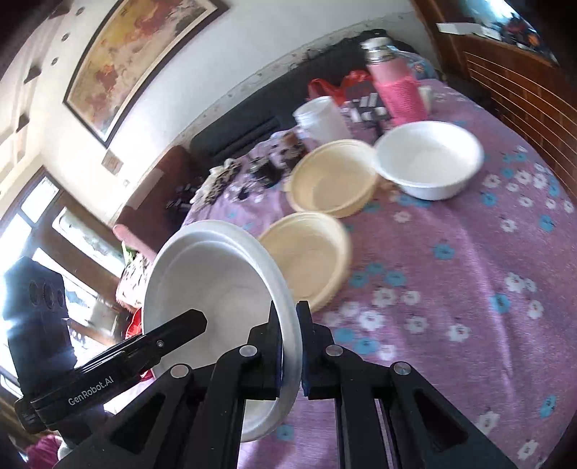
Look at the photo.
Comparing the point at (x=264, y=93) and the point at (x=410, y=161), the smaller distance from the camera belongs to the point at (x=410, y=161).
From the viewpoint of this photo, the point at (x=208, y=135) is 1.51m away.
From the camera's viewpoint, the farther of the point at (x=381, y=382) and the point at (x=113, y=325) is the point at (x=113, y=325).
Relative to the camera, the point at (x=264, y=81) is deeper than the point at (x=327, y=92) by 0.43m.
